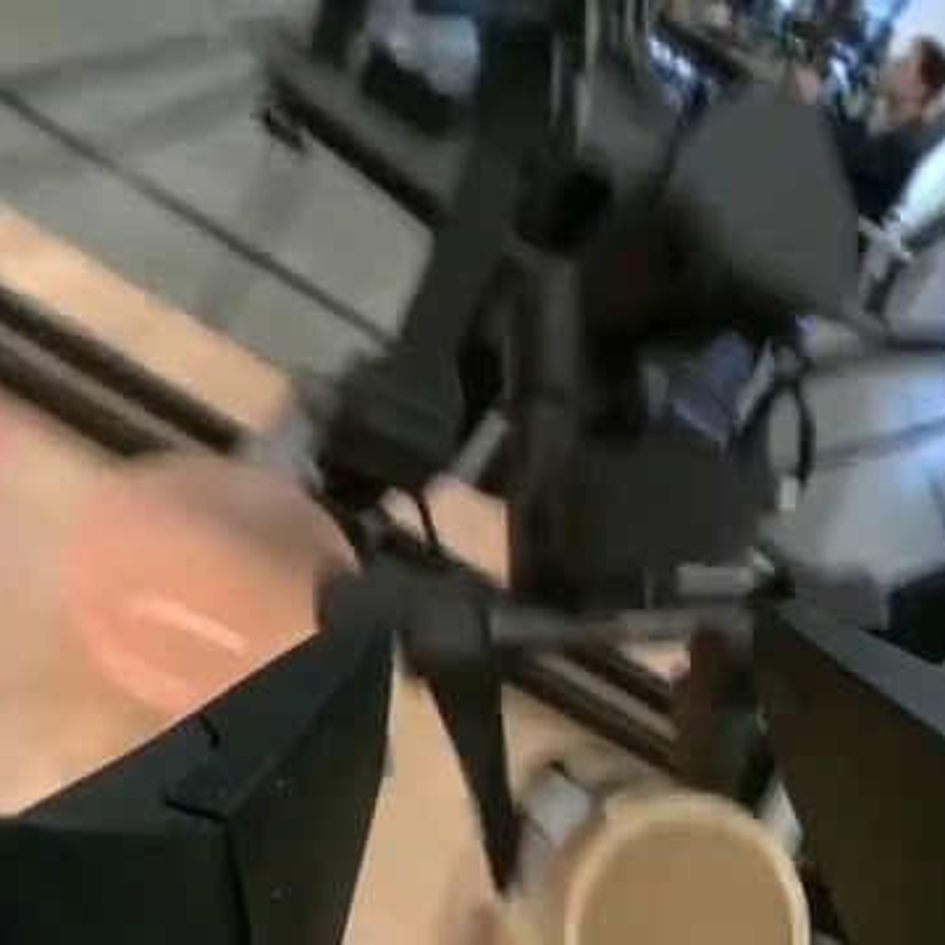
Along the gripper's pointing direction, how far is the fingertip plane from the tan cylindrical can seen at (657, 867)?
2.5 inches.
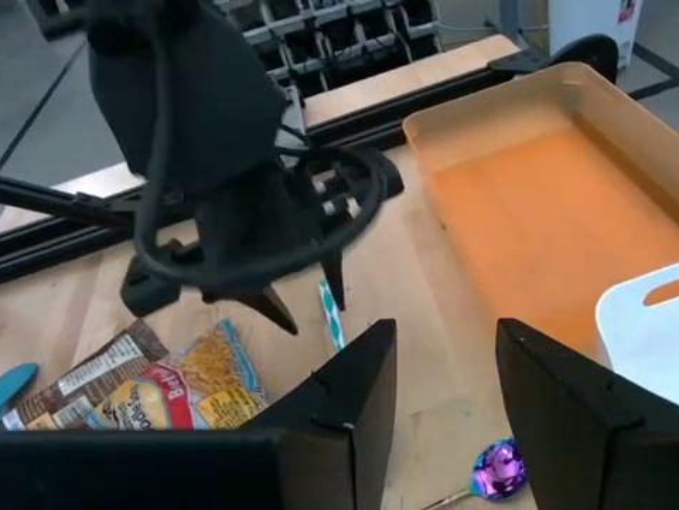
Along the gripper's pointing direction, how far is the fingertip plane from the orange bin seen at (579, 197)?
12.1 inches.
